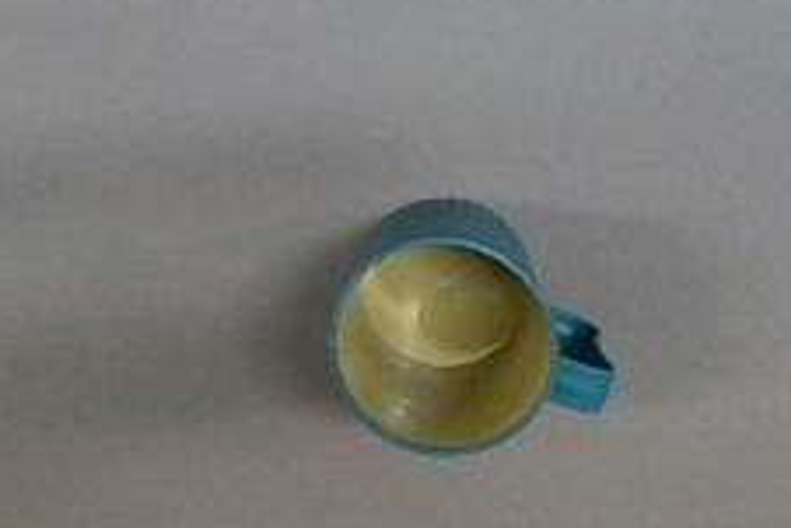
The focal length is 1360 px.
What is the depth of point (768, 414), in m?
0.59
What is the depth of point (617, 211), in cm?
58.5
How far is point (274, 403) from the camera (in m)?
0.60
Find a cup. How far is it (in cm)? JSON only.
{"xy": [446, 344], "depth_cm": 58.9}
